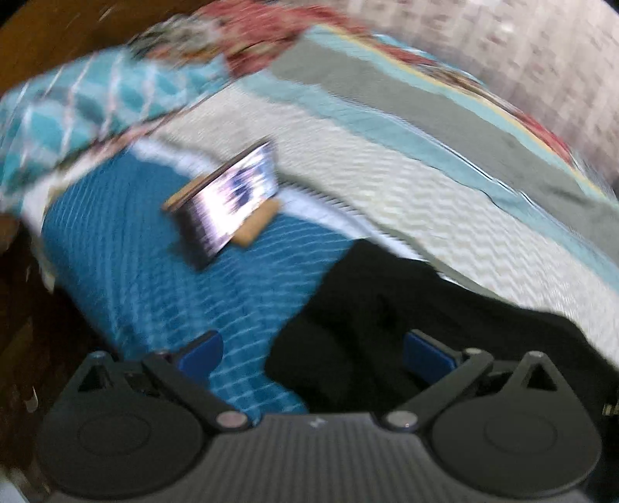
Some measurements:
small stand (x, y): (256, 224)
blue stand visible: No.
